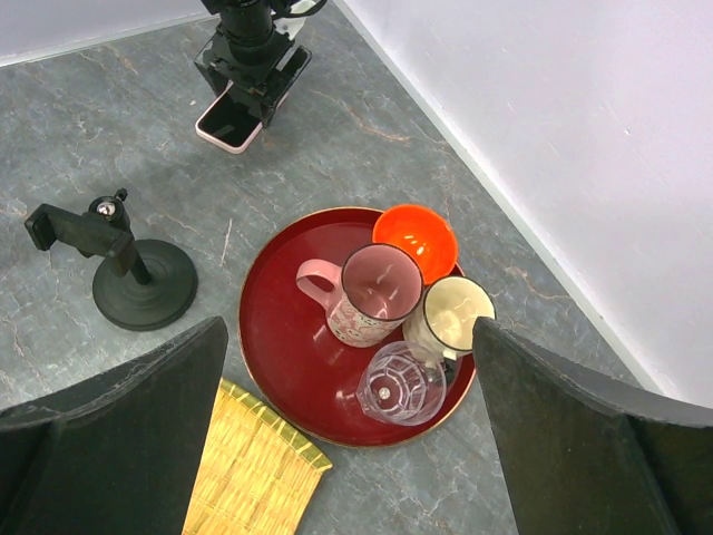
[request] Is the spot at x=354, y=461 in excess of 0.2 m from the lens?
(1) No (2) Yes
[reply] 2
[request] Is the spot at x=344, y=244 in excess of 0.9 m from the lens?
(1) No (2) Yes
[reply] 1
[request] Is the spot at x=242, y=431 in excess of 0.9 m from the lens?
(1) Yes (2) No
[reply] 2
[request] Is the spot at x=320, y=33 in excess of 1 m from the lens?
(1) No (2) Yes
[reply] 1
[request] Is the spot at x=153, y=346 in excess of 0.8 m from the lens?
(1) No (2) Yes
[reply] 1
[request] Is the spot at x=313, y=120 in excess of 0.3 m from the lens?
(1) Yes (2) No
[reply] 1
